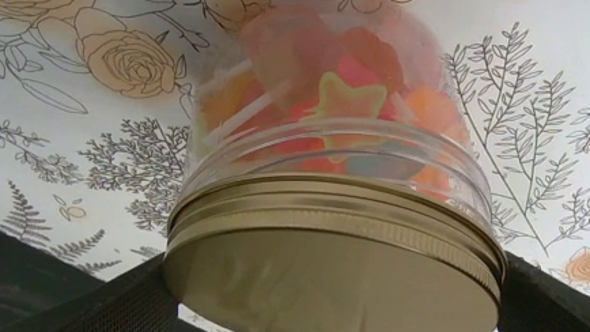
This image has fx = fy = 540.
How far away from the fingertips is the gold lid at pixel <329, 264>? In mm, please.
Roughly 40mm.
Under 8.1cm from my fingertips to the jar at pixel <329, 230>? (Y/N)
Y
